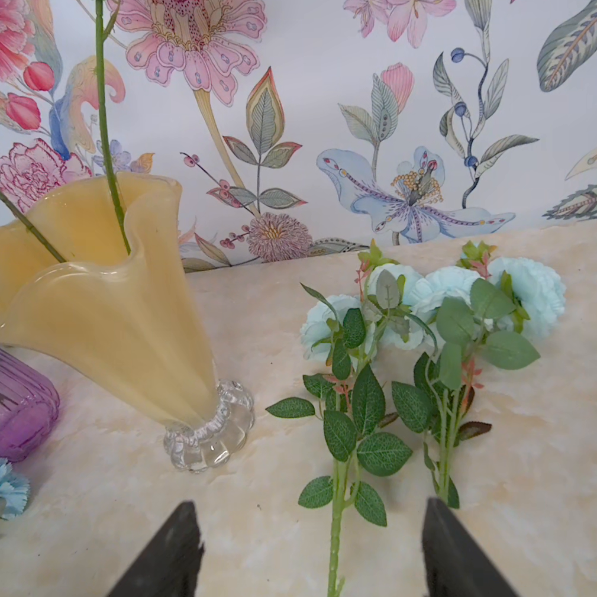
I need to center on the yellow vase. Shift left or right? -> left
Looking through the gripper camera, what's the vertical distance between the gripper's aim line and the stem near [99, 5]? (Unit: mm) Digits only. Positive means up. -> 137
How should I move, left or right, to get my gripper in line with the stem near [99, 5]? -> left
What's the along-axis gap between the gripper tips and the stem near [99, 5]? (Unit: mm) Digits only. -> 269
